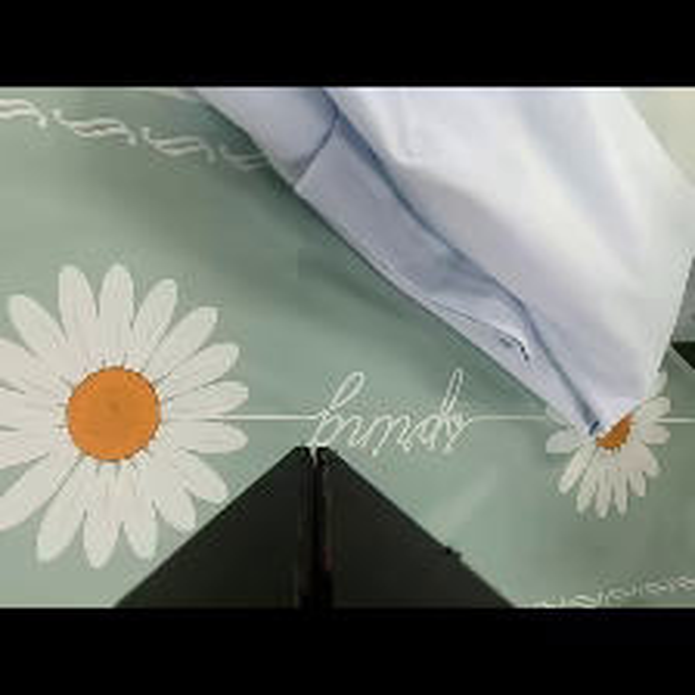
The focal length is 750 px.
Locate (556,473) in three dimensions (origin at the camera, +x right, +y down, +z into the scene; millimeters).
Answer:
(137, 67, 437)

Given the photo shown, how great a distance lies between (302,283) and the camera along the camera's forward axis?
0.342m

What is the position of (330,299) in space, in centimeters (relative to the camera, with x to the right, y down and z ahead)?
(0.3, -2.8, 35.0)

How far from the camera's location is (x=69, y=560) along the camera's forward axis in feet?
0.955

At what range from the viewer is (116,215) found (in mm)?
297

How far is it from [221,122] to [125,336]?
0.330ft

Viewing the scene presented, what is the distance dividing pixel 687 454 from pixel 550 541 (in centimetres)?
14.0

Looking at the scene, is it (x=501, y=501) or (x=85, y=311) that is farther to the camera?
(x=501, y=501)

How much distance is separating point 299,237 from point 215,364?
0.071m

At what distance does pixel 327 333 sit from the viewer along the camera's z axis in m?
0.350

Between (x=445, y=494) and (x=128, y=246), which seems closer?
(x=128, y=246)

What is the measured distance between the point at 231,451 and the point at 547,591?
0.226 m

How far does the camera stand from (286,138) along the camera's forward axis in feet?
0.977

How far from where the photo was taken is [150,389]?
12.05 inches

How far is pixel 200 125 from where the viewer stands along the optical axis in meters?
0.314

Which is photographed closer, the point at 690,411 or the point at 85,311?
the point at 85,311

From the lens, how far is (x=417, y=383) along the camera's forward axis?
37.9 centimetres

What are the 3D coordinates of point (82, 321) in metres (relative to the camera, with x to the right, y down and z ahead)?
(-0.094, -0.015, 0.291)

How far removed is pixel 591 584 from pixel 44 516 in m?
0.330

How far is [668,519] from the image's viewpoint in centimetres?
49.8

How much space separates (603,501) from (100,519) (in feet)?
1.016
